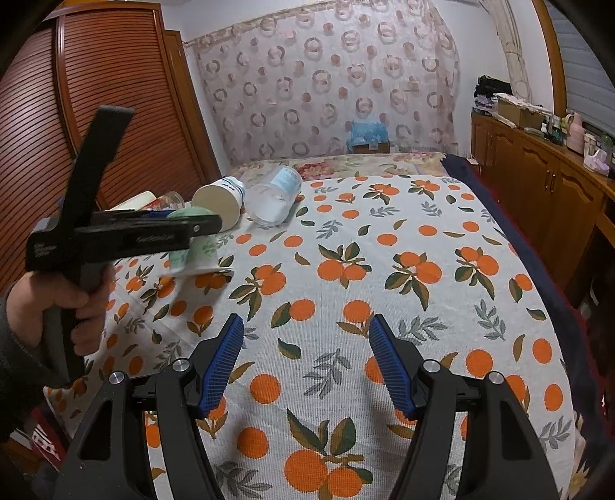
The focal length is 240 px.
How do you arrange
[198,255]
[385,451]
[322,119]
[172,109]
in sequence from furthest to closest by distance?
[322,119], [172,109], [198,255], [385,451]

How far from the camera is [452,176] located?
92.7cm

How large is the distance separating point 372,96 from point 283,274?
2.063 meters

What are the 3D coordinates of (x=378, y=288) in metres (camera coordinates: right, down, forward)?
(0.060, 0.024, 0.188)

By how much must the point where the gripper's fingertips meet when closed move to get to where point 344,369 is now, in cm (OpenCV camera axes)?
(2.4, 3.5, 1.2)

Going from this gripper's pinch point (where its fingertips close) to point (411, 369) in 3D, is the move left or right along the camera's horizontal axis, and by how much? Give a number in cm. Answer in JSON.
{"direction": "right", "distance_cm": 3.7}

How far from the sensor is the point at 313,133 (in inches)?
76.64

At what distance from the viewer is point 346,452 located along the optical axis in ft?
0.321

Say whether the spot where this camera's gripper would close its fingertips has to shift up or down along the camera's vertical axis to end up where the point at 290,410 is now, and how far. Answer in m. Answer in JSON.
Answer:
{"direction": "down", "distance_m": 0.057}

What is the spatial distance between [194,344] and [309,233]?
0.557ft

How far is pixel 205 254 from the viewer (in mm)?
203

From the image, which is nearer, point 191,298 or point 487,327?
point 487,327

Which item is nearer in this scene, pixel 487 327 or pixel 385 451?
pixel 385 451

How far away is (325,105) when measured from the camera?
175.3 centimetres

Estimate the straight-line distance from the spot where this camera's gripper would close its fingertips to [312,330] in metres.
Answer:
0.044

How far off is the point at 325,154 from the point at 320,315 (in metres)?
2.147

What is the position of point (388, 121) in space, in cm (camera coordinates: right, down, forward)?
(71.5, -119.7, 171.3)

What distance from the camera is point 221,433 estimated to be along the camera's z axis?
0.116 metres

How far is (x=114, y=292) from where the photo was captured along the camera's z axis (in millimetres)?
265

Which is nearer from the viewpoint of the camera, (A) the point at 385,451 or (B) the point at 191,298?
(A) the point at 385,451

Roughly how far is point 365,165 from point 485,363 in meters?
1.220

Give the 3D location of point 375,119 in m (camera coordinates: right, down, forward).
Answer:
(0.607, -1.221, 1.737)

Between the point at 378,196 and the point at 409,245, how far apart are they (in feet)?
0.374

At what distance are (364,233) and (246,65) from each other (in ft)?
7.430

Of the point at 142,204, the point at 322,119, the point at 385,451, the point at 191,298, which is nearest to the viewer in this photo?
the point at 385,451

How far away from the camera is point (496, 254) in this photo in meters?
0.181

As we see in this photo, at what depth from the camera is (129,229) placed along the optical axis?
0.364 feet
